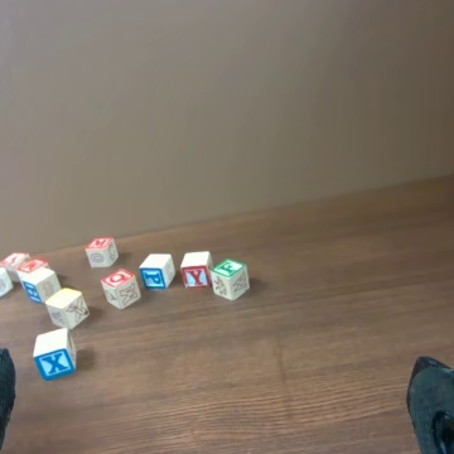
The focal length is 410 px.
From the camera, how far is the yellow cube located at <66, 307>? No need to be exact.
430 mm.

Robot, how far forward along the approach axis is the blue-print cube located at <54, 356> from your fingertips? No need to be exact.
211 mm.

Sideways, where's the yellow cube located at <66, 307> compared to the fingertips? No need to be exact.
155 mm left.

